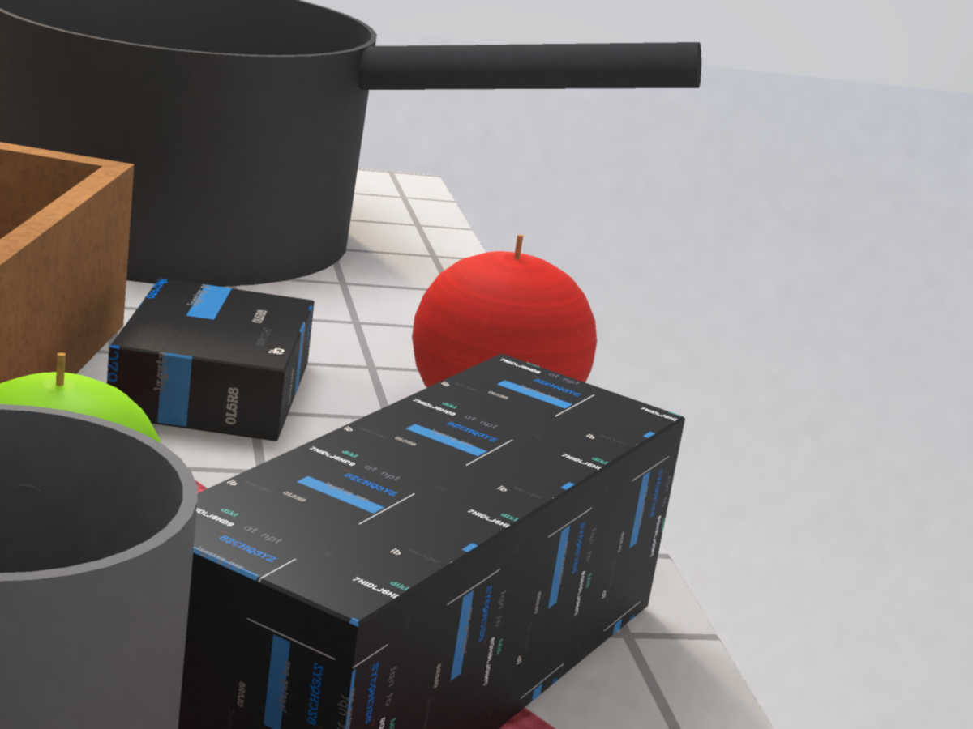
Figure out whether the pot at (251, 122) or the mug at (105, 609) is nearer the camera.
mug
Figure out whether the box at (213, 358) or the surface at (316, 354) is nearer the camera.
box at (213, 358)
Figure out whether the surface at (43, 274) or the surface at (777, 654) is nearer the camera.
surface at (43, 274)
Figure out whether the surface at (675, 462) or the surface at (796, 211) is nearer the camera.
surface at (675, 462)
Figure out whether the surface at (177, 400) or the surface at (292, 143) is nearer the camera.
surface at (177, 400)
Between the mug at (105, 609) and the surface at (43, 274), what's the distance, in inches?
13.1
